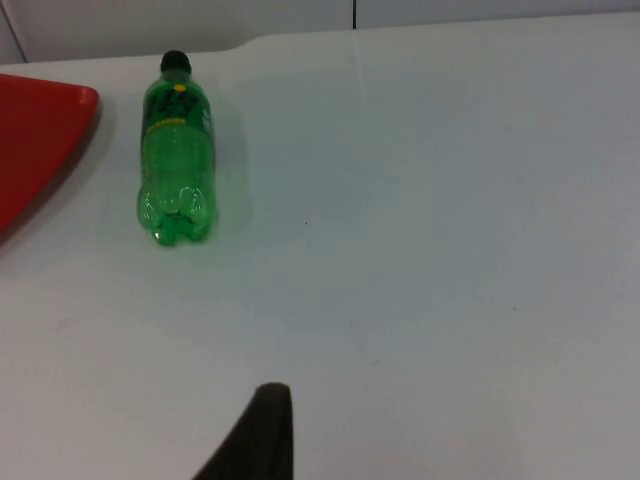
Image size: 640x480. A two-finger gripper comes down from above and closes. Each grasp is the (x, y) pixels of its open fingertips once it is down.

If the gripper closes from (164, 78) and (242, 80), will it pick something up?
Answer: No

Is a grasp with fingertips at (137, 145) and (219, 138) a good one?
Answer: Yes

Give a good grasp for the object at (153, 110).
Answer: [[133, 137], [223, 128]]

